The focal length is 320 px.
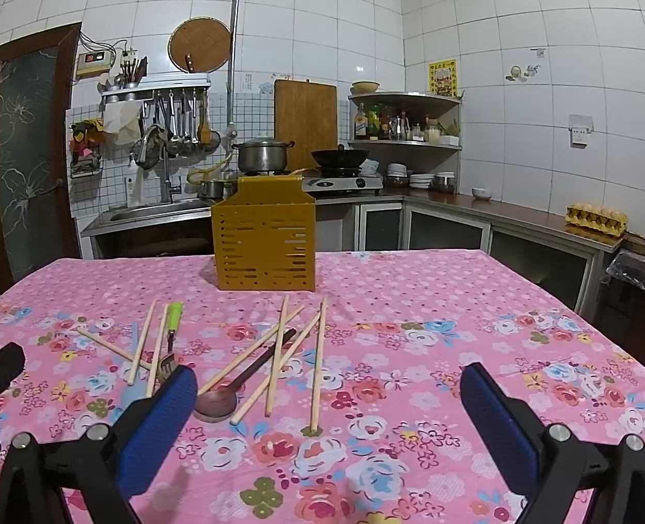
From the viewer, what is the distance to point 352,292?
1.492 feet

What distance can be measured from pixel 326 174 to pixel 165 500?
1641 millimetres

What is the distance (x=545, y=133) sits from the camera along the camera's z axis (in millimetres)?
1310

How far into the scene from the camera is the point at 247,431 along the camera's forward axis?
0.693 feet

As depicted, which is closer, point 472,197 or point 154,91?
point 154,91

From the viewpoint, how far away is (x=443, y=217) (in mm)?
1412

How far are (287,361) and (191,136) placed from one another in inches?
60.25

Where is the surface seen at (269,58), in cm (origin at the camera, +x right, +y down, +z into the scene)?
(-31.7, -121.6, 159.7)

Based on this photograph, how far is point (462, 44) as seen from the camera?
159.7 cm

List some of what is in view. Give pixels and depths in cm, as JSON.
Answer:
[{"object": "yellow slotted utensil holder", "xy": [266, 241], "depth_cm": 44.8}, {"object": "dark red spoon", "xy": [217, 403], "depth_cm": 22.9}, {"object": "pink floral cloth", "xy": [429, 347], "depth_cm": 31.9}, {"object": "green-handled fork", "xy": [172, 334], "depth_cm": 32.7}, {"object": "pot", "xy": [262, 155], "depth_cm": 140.6}]

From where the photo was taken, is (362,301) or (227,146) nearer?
(362,301)

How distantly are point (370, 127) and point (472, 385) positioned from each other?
81.08 inches

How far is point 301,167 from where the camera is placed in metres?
1.871

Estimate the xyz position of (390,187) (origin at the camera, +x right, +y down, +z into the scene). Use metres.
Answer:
(0.441, -0.483, 1.991)

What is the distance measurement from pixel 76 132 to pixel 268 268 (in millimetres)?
1365

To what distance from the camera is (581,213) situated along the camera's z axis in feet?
3.376

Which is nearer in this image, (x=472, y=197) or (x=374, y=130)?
(x=472, y=197)

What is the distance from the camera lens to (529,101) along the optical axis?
4.399 feet
